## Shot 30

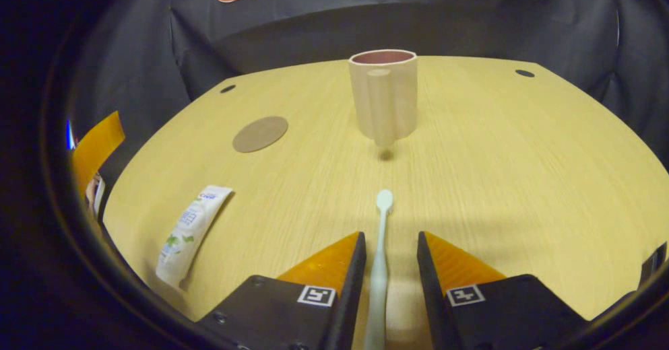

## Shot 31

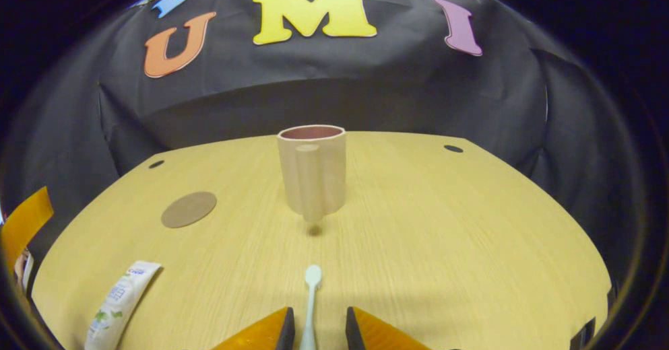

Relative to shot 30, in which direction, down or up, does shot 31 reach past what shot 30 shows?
up
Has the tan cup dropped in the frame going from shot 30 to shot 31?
yes
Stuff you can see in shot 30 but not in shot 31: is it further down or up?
down
